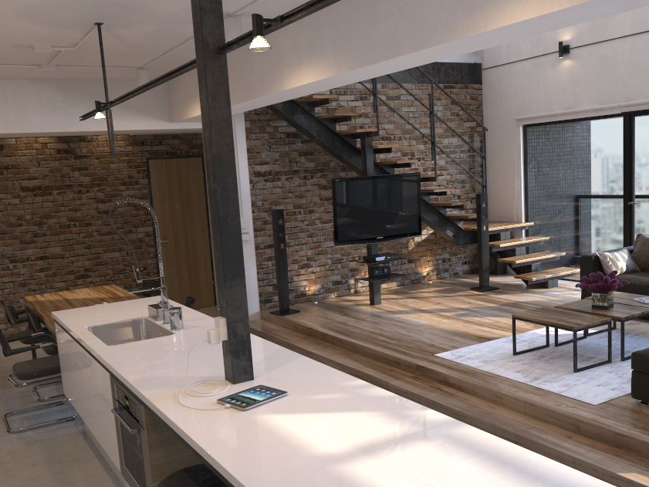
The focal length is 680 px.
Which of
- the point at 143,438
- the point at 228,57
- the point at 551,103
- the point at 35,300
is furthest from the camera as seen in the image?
the point at 551,103

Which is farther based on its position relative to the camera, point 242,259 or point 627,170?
point 627,170

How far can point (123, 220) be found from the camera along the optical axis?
9.06 m

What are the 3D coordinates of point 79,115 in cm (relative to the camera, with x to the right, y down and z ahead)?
(-249, -130, 704)

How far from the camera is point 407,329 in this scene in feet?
22.2

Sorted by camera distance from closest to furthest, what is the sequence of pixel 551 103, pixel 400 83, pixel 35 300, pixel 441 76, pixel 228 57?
pixel 228 57
pixel 35 300
pixel 400 83
pixel 551 103
pixel 441 76

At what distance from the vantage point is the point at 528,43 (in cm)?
891

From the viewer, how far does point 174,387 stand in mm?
3019

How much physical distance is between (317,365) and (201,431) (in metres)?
0.86

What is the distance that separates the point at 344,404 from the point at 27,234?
6.97 metres

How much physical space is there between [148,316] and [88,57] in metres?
2.49

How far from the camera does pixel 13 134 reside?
6945mm

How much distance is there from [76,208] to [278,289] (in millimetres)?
2918

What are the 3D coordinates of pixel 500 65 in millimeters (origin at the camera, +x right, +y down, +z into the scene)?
(2388, -2415, 9356)

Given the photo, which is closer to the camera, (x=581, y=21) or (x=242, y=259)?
(x=242, y=259)

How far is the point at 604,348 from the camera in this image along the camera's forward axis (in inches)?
220

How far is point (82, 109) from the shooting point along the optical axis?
7.06 meters

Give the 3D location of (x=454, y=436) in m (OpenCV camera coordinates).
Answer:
(0.44, 0.64, 2.25)

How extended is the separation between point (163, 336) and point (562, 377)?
286 centimetres

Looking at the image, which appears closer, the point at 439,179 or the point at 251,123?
the point at 251,123

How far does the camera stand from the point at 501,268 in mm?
9572

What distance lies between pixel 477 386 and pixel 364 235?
10.2 feet

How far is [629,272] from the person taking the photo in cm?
692
